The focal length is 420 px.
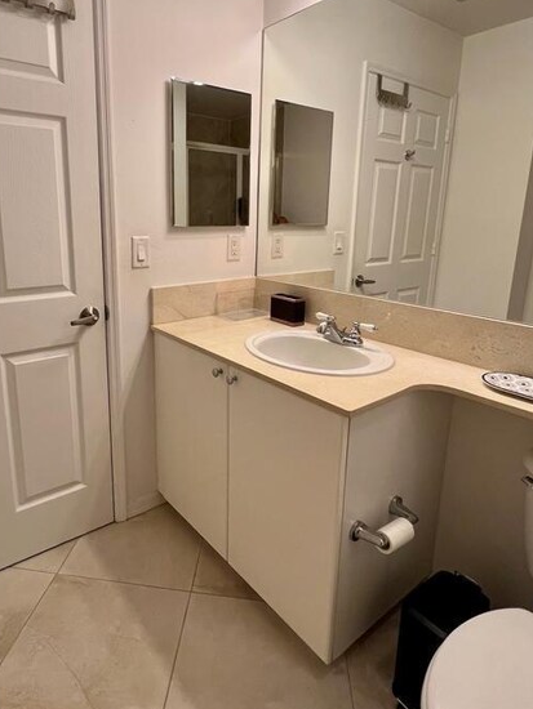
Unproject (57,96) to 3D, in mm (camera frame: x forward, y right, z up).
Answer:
(1186, -662, 822)

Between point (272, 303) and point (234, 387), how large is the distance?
21.5 inches

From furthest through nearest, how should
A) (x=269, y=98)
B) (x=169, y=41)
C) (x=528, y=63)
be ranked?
1. (x=269, y=98)
2. (x=169, y=41)
3. (x=528, y=63)

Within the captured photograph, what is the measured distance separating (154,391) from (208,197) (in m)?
0.82

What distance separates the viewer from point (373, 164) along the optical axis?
1.55 metres

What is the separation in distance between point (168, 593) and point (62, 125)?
159 cm

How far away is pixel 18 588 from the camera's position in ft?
4.74

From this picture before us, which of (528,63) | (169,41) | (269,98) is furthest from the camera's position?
(269,98)

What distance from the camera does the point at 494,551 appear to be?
4.81 feet

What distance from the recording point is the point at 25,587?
1452 millimetres

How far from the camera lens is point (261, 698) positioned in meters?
1.23

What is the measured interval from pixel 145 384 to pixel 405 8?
1.59 meters

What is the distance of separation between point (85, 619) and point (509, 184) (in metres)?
1.83

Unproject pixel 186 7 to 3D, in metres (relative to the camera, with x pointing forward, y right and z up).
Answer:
(1.38, -0.29, 1.27)

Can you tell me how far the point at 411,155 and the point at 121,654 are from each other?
180 centimetres

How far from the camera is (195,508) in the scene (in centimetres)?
163

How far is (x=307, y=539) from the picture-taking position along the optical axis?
3.89 feet

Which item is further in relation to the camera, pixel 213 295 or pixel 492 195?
pixel 213 295

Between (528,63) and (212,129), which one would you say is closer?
(528,63)

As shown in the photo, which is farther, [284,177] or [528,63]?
[284,177]

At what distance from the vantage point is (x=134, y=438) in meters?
1.73

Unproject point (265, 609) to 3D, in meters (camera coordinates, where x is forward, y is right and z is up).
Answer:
(1.49, -0.02, -0.81)

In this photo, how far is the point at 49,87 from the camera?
116 cm
